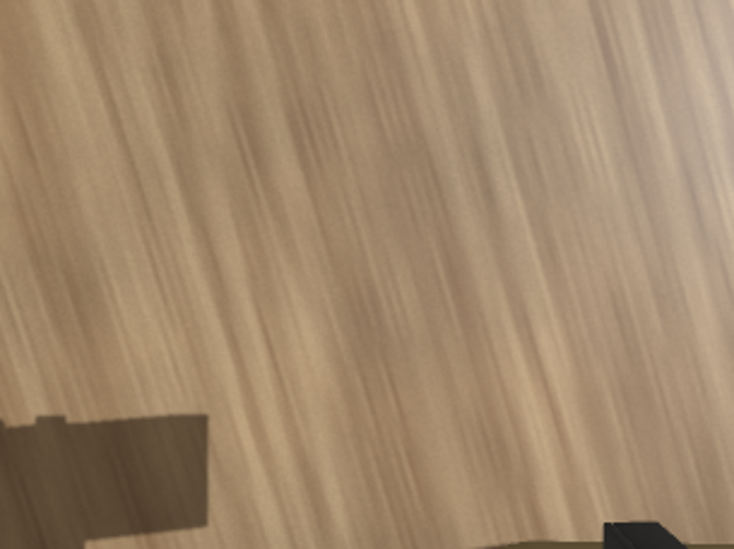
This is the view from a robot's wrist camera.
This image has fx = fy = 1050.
Q1. does the camera sit more than 400 millimetres from pixel (x=215, y=417)
a. Yes b. No
A1. b

Q2. How far is pixel (x=718, y=485) located from pixel (x=8, y=514)?
a. 251 millimetres b. 729 millimetres c. 147 millimetres d. 428 millimetres
A2. c

Q3. Quick one: depth of pixel (x=304, y=85)?
a. 206 millimetres b. 117 millimetres c. 66 millimetres
A3. a

Q4. How far from the camera would you say pixel (x=682, y=198) is?
a. 451 millimetres b. 217 millimetres
A4. b

Q5. Please estimate how far pixel (x=682, y=198) lies from pixel (x=164, y=266).
a. 57 millimetres b. 31 millimetres c. 106 millimetres d. 197 millimetres
A5. c

